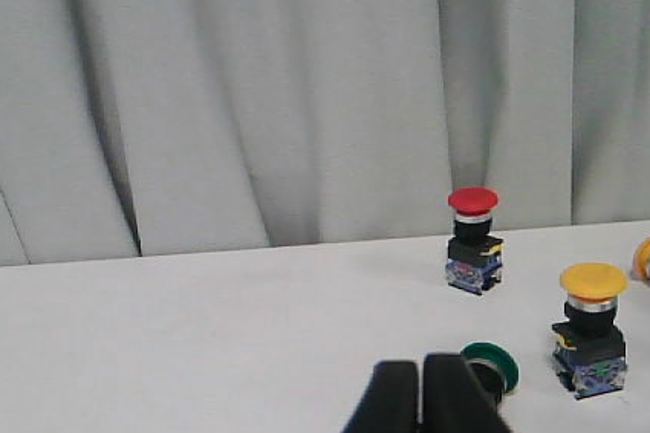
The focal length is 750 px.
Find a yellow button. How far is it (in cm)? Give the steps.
Position in the image: (594, 280)
Endpoints: (560, 282), (626, 282)
Apparent size = 626 − 560 = 66 px
Real size ≈ 3.8 cm
Distance = focal length × real size / apparent size = 750 × 3.8 / 66 = 43.2 cm
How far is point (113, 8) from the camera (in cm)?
58.3
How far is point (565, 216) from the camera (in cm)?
69.6
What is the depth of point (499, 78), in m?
0.620
